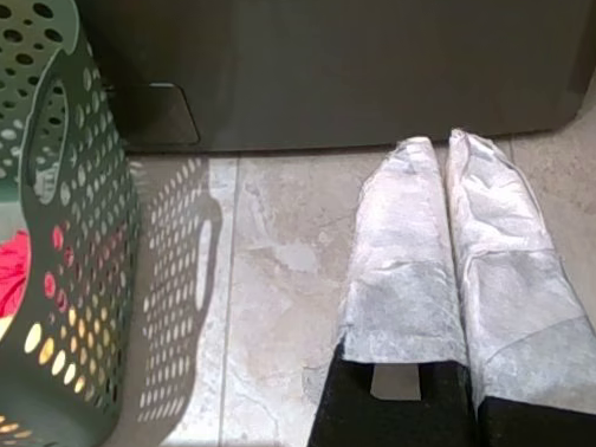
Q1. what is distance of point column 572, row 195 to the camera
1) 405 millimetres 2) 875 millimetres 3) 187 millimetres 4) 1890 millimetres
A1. 2)

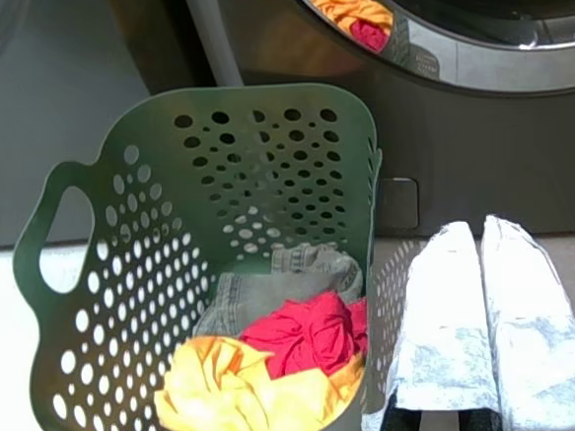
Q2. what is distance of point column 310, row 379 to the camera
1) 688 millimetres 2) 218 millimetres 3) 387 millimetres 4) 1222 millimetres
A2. 1)

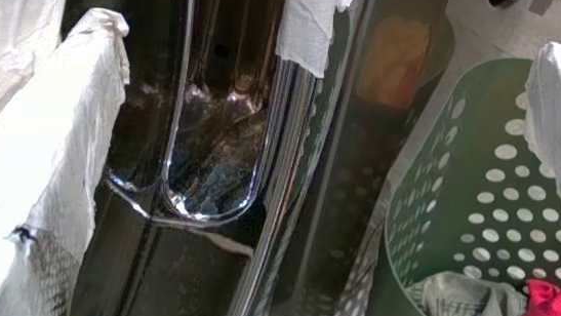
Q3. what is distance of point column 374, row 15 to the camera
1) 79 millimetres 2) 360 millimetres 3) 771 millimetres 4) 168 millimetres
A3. 2)

